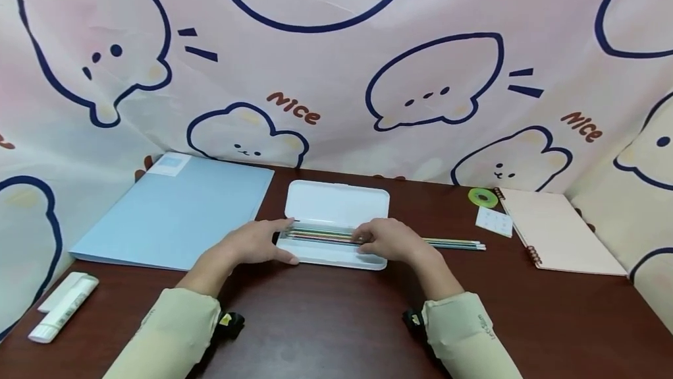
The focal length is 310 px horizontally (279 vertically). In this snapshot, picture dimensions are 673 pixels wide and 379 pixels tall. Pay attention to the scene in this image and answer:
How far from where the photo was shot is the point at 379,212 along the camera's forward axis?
2.031 feet

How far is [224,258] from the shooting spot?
444 millimetres

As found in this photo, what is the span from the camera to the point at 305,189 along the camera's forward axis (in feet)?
2.049

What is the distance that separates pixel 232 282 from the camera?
51.7 centimetres

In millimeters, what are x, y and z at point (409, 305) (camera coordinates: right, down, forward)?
(116, 205, 500)

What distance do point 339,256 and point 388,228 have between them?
107mm

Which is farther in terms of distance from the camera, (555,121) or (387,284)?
(555,121)

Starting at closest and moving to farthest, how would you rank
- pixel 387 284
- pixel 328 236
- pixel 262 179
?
pixel 387 284, pixel 328 236, pixel 262 179

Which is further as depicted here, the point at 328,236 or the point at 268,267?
the point at 328,236

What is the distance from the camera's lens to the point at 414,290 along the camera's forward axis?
0.524 meters

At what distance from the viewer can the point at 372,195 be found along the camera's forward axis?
626 millimetres

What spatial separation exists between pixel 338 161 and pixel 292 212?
0.189 m

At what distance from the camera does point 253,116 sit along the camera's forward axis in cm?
62.4

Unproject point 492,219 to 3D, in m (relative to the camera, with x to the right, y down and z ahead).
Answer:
(0.350, 0.075, 0.695)

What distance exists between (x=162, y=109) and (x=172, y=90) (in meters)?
0.050

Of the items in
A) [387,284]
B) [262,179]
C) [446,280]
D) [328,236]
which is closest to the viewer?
[446,280]

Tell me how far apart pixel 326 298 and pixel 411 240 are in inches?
6.54

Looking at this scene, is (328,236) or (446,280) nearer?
(446,280)

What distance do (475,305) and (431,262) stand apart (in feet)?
0.270

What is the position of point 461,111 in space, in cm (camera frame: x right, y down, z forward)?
(26.5, -18.4, 65.9)

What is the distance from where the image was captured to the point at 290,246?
22.30 inches

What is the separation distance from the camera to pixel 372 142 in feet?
2.313

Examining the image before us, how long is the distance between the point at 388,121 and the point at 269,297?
44.2 centimetres
